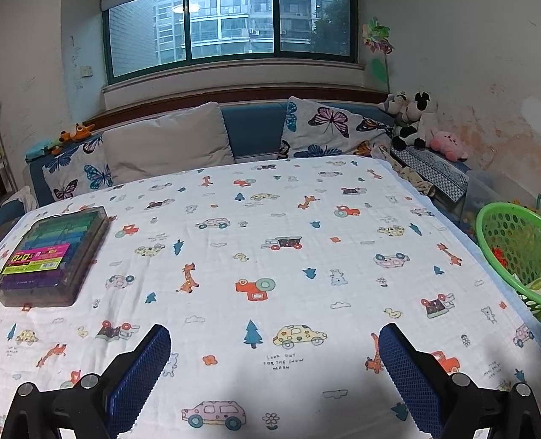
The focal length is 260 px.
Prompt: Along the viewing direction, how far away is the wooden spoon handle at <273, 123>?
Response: I don't see any wooden spoon handle in this image.

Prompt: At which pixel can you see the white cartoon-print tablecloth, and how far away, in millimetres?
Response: <273, 262>, 329 mm

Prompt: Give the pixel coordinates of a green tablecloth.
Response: No green tablecloth in view, so I can't say.

